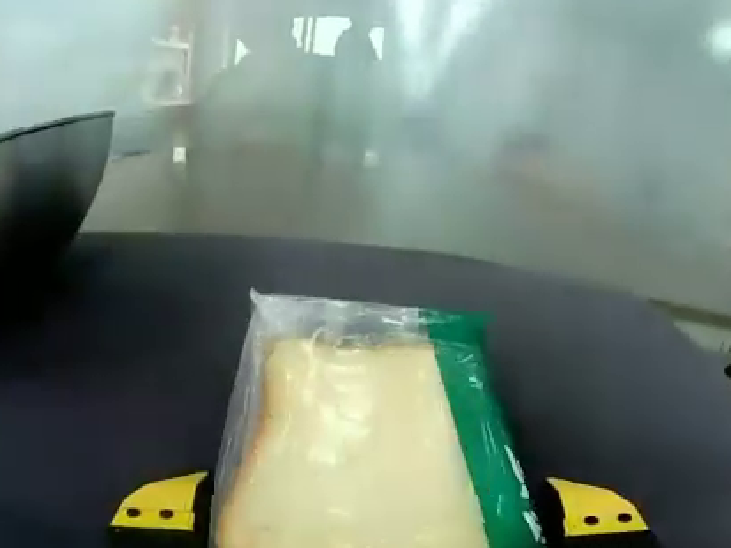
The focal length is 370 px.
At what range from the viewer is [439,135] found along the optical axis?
1.022 ft

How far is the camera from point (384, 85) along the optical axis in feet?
0.973

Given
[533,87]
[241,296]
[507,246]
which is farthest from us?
[507,246]

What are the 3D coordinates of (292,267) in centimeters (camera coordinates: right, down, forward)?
(-5.3, -0.5, 27.2)

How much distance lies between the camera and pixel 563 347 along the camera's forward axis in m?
0.194

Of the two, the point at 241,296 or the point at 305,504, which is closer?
the point at 305,504

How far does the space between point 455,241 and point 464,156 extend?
82mm

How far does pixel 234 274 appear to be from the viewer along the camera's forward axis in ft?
0.832

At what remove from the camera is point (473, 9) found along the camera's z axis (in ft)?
0.841

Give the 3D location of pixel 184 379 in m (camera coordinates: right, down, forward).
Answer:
(-0.083, 0.047, 0.153)

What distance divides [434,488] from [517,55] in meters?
0.331

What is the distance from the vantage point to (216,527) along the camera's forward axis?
7.1 cm

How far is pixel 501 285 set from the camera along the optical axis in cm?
27.0

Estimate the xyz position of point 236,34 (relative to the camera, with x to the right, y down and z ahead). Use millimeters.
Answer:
(-120, -226, 281)

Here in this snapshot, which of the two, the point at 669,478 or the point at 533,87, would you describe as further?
the point at 533,87

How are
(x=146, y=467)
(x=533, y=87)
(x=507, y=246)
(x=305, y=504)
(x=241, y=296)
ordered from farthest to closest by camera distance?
(x=507, y=246) > (x=533, y=87) > (x=241, y=296) > (x=146, y=467) > (x=305, y=504)

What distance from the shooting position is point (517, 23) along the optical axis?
0.840 feet

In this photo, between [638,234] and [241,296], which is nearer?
[241,296]

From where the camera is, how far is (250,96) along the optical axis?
308mm

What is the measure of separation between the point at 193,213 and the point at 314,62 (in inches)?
7.62

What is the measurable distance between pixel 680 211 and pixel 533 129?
0.198 m
